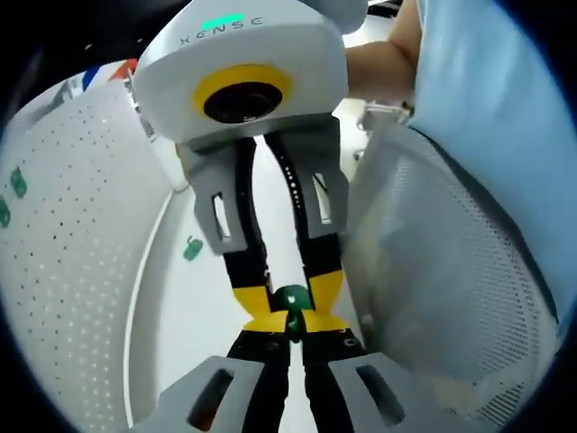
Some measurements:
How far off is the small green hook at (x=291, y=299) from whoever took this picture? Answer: About 123 mm
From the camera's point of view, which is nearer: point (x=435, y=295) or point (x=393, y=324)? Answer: Point (x=435, y=295)
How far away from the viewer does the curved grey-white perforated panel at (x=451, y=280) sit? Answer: About 119 mm
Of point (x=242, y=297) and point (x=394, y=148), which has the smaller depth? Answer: Point (x=242, y=297)
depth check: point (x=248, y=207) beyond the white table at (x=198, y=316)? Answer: No
